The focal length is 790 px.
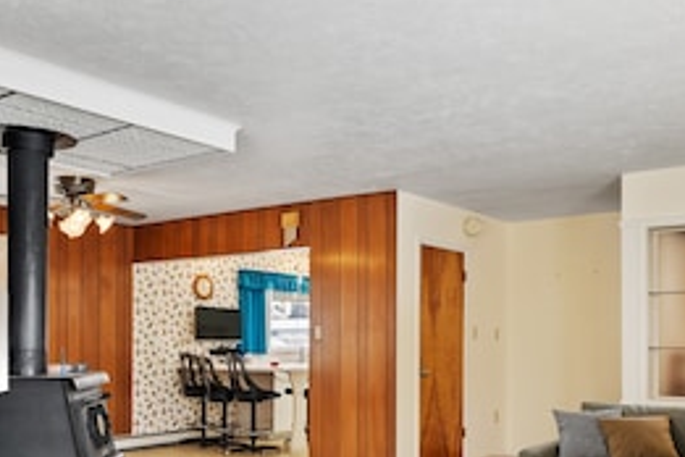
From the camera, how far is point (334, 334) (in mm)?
7173

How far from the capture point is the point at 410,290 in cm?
695

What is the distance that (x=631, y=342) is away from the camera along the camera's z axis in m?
5.70

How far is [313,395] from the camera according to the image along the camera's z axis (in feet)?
23.8

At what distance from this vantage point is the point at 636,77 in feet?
13.1

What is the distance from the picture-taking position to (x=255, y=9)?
3.38 meters

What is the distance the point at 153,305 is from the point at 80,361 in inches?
43.5

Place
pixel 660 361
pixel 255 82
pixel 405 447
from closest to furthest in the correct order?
1. pixel 255 82
2. pixel 660 361
3. pixel 405 447

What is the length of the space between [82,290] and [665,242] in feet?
19.7

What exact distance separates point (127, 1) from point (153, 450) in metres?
6.51

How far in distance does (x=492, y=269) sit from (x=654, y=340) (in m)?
2.67

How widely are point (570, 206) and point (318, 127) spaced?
3318 mm

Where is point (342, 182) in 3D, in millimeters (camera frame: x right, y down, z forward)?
(24, -349, 6703)

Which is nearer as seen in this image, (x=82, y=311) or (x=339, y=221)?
(x=339, y=221)

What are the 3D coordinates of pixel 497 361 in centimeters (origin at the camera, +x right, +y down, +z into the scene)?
(164, 140, 811)

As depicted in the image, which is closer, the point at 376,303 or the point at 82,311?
the point at 376,303

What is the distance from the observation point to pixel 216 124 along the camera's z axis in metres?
5.02

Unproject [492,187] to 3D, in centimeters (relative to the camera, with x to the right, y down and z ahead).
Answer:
(128, -32, 672)

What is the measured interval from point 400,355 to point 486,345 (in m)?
1.54

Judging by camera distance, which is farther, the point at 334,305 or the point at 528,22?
the point at 334,305

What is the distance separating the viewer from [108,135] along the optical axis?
497cm

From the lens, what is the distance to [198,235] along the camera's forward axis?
8.54 metres

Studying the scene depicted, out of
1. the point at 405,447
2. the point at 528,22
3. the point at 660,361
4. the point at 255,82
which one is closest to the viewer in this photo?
the point at 528,22
